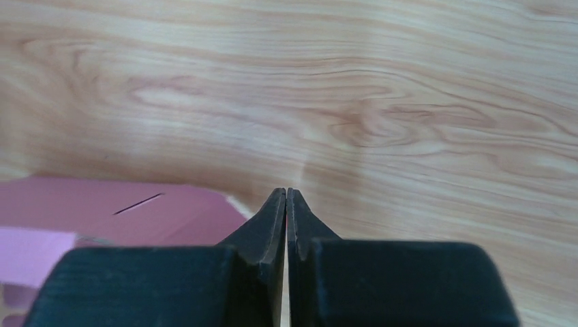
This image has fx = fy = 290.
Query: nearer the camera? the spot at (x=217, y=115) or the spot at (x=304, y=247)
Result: The spot at (x=304, y=247).
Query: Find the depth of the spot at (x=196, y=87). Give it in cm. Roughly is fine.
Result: 17 cm.
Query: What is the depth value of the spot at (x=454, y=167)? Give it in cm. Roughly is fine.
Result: 16 cm.
